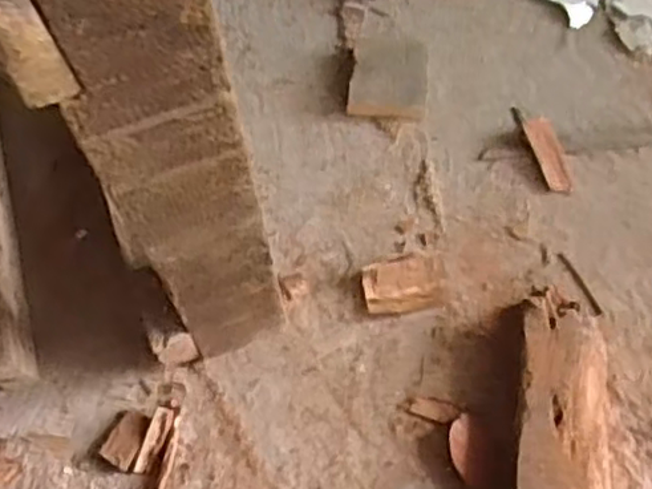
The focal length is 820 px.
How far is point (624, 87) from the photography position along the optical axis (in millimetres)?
604

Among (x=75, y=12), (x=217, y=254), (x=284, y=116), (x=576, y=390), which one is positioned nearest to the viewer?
(x=75, y=12)

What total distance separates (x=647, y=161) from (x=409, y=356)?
0.223 meters

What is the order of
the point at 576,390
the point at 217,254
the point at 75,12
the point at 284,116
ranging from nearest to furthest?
the point at 75,12
the point at 217,254
the point at 576,390
the point at 284,116

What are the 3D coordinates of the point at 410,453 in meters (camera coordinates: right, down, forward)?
(0.053, 0.131, 0.513)

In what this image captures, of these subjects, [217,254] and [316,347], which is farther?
[316,347]

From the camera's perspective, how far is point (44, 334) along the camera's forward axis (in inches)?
21.43

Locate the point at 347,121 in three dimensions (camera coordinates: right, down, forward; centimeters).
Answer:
(1.5, -8.9, 59.9)

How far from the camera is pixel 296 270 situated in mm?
559

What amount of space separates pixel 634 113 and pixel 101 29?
45.7cm

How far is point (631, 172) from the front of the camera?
57.8cm

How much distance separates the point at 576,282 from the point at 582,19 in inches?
8.50

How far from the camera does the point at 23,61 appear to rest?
0.246 m

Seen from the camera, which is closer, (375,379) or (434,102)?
(375,379)

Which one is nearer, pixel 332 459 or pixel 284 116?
pixel 332 459

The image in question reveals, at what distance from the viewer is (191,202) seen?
35.1 centimetres

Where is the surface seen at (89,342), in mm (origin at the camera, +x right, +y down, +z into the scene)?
(-156, 65, 546)

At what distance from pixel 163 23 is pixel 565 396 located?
1.135ft

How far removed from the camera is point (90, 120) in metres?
0.282

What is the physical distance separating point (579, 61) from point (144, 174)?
1.337ft

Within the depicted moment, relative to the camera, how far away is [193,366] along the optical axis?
0.539 m

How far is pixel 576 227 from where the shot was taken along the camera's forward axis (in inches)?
22.20

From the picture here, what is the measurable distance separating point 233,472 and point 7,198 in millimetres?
239
